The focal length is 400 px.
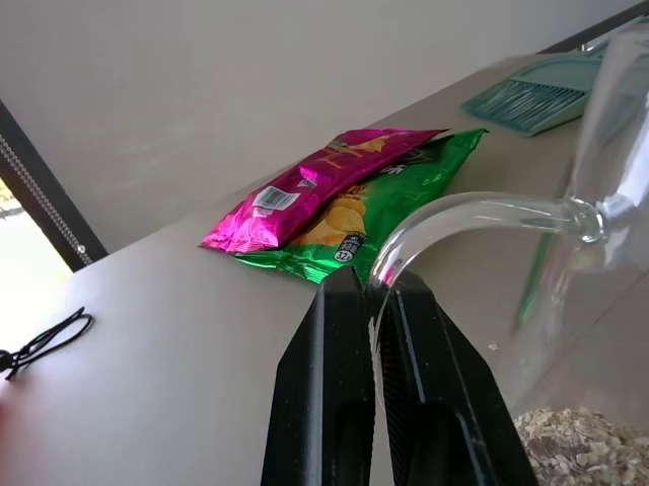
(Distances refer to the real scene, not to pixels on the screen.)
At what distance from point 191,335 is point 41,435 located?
0.10 metres

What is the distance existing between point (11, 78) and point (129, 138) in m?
0.14

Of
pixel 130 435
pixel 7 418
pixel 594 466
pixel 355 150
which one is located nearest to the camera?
pixel 594 466

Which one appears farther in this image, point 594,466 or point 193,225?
point 193,225

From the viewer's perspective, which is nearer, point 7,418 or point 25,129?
point 7,418

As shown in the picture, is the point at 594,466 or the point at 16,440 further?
the point at 16,440

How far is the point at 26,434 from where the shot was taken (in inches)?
9.60

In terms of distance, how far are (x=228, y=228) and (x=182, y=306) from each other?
87 millimetres

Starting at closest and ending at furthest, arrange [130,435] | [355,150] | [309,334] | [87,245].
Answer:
[309,334]
[130,435]
[355,150]
[87,245]

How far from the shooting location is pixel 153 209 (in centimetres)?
57.2

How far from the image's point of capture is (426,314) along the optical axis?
7.2cm

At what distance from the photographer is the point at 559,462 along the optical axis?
0.13 meters

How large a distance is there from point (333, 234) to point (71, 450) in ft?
0.66

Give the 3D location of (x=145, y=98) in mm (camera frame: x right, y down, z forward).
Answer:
(-244, -197, 534)

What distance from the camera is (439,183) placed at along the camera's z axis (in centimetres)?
31.0

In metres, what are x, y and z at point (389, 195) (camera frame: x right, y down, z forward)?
(0.047, -0.036, 0.294)

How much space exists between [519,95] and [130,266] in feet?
1.49

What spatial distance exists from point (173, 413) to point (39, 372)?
156 mm

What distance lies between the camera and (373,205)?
0.29 metres

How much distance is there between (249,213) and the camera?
1.097ft

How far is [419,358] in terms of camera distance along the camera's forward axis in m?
0.06

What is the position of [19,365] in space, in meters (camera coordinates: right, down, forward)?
(-0.239, 0.094, 0.306)

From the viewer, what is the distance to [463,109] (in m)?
0.48
